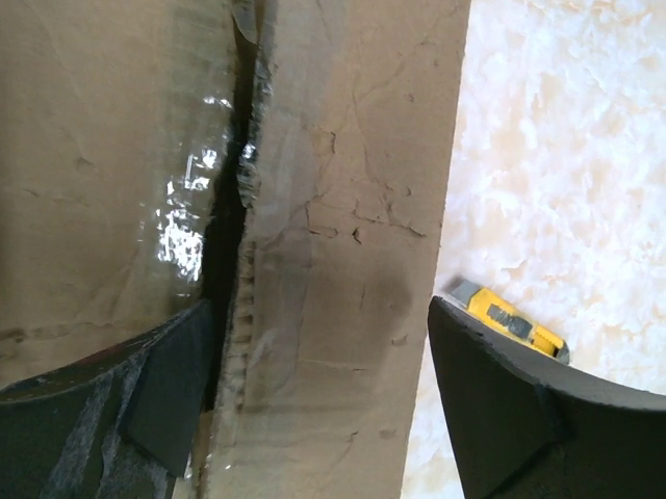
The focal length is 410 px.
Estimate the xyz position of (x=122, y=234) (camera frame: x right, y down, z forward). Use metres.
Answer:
(-0.062, -0.005, 0.120)

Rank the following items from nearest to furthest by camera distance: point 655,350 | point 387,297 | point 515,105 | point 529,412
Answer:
point 529,412, point 387,297, point 515,105, point 655,350

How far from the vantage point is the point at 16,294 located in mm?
111

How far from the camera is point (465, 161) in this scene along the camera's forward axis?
295 mm

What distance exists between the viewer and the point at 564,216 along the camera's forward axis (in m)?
0.34

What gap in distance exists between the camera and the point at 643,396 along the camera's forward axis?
6.9 cm

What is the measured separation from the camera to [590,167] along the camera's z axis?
35.0 cm

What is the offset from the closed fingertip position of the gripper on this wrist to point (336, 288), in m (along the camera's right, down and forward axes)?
(0.005, -0.007, 0.000)

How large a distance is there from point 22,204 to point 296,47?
93 millimetres

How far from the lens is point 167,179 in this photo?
12.3cm

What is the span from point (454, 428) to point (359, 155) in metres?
0.10

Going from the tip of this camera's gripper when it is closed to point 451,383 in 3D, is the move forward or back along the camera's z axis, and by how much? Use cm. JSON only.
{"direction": "back", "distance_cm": 2.8}

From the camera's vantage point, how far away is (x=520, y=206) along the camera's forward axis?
322 mm

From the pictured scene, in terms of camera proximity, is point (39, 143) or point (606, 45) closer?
point (39, 143)

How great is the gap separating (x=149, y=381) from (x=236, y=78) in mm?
93

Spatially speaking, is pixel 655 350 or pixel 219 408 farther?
pixel 655 350

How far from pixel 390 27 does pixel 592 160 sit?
0.29 metres

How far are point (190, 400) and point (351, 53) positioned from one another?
0.12 metres

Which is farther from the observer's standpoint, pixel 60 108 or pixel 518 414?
pixel 60 108

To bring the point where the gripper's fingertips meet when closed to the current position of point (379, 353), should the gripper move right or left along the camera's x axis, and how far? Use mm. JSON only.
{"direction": "right", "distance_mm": 22}

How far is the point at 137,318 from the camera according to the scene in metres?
0.12

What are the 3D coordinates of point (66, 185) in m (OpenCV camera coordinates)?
(-0.074, -0.019, 0.113)

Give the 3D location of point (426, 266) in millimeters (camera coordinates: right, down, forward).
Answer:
(37, 5, 163)

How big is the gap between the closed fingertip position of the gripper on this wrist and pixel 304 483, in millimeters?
67

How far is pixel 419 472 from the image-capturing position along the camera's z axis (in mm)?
307

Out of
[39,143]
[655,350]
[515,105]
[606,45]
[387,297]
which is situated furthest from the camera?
[655,350]

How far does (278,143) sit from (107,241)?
0.197ft
